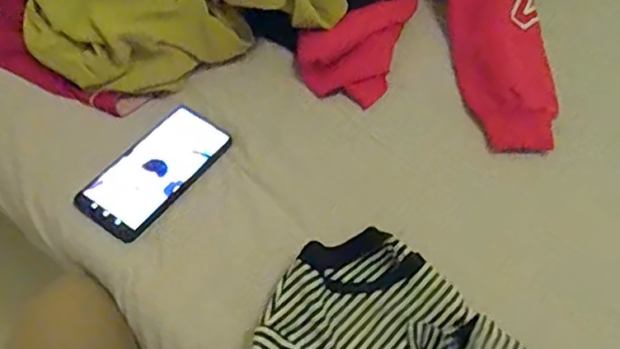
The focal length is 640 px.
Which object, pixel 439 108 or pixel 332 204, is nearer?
pixel 332 204

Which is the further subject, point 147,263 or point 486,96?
point 486,96

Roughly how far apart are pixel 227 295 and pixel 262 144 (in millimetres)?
178

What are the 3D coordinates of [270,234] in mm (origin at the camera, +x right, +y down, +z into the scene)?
(-38, 59, 628)

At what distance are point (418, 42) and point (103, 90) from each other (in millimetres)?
361

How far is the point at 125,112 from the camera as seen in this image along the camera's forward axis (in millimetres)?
703

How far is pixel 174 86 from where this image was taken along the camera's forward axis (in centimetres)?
72.3

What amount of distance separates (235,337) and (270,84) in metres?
0.293

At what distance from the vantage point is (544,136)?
0.696 meters

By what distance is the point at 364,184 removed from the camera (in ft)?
2.202

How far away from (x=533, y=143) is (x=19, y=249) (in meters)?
0.964

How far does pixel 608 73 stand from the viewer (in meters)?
0.792

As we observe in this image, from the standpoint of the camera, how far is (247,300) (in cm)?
59.0

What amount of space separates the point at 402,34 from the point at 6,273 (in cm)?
89.6

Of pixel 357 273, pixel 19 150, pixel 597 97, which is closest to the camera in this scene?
pixel 357 273

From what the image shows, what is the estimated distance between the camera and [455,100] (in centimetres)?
72.9

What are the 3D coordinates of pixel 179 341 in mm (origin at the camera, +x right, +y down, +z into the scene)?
(-116, 148, 568)

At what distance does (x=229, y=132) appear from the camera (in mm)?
701

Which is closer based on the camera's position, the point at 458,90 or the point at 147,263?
the point at 147,263

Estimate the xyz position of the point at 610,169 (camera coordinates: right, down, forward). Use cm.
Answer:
(31.7, -0.5, 67.7)

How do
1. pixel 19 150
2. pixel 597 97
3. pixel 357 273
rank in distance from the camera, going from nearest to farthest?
1. pixel 357 273
2. pixel 19 150
3. pixel 597 97

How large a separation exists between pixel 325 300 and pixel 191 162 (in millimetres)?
208

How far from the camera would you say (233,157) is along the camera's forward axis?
0.683 metres
